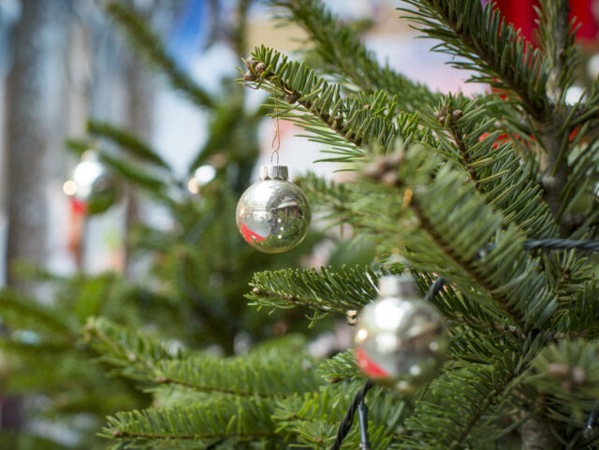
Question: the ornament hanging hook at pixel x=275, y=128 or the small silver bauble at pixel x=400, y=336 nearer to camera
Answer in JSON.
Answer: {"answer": "small silver bauble"}

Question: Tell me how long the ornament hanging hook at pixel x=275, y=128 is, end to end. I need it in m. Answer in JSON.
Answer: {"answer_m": 0.036}

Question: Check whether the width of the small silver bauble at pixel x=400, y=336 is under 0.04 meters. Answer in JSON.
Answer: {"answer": true}

